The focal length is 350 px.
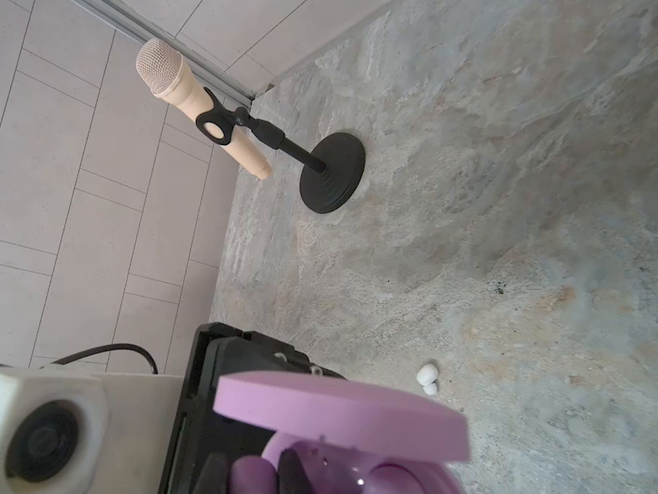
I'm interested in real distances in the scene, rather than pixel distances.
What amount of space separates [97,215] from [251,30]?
435 millimetres

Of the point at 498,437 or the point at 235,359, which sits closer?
the point at 235,359

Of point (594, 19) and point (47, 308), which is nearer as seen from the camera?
point (594, 19)

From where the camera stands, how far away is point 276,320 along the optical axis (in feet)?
1.811

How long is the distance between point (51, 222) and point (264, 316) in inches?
16.82

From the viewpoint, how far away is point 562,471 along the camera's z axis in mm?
301

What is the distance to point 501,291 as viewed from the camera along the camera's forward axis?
362mm

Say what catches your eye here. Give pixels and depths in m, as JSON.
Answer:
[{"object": "lilac earbud", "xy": [252, 492], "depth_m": 0.085}, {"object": "lilac case", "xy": [337, 418], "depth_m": 0.071}]

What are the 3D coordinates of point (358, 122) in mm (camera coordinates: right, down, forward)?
(37, -169, 543)

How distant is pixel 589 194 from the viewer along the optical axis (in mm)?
343

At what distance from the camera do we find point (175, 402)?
0.142 metres

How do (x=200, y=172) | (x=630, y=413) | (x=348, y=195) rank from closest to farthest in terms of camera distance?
(x=630, y=413) < (x=348, y=195) < (x=200, y=172)

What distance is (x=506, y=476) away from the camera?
0.320 metres

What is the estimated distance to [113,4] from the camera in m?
0.596

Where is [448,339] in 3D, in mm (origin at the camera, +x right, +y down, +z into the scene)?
(114, 87, 379)

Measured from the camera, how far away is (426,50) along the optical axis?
49.3 centimetres

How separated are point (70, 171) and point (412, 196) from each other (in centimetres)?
59.6

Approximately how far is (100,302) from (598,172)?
2.378ft
